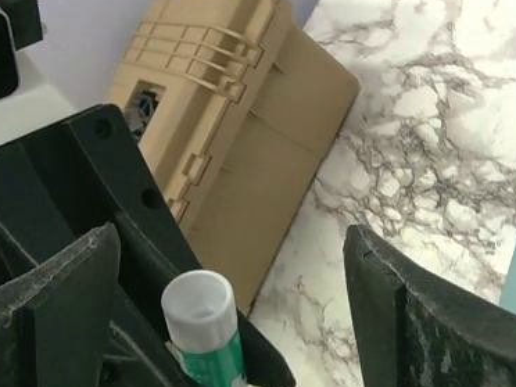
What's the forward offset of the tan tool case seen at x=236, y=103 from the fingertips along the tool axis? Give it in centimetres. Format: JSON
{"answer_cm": 31.2}
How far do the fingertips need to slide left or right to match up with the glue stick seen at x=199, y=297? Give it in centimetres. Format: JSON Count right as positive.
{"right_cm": -0.8}
